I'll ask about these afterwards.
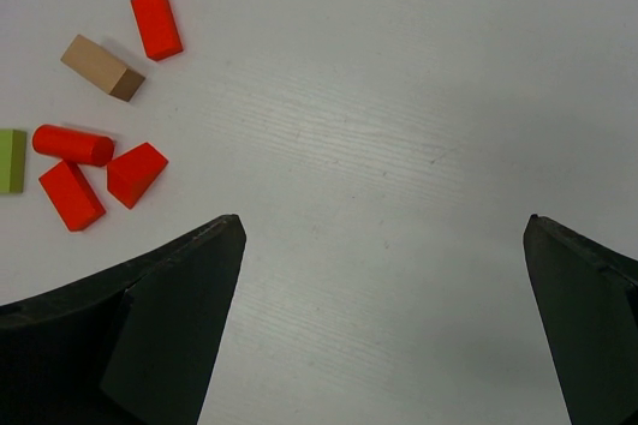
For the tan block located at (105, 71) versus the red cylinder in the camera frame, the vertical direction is up.
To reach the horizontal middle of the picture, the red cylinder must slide right.
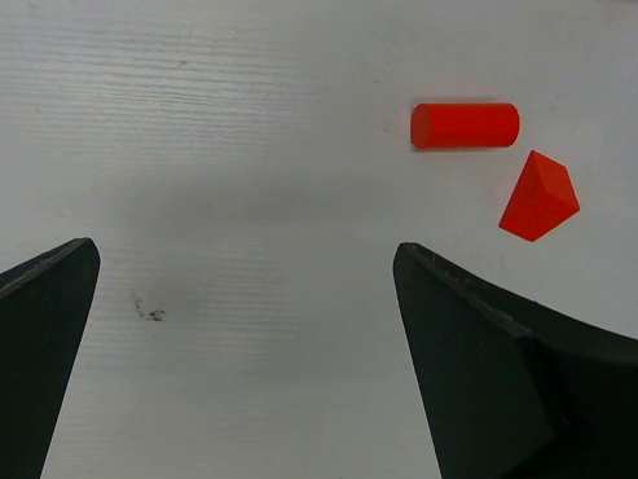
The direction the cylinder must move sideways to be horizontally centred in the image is left.
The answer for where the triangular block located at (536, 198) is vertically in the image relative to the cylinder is down.
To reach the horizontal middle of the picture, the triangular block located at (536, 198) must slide left.
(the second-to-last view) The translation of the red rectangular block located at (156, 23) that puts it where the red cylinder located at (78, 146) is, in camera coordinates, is 5 cm left, 10 cm down and 2 cm back.
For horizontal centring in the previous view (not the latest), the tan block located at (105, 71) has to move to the right.
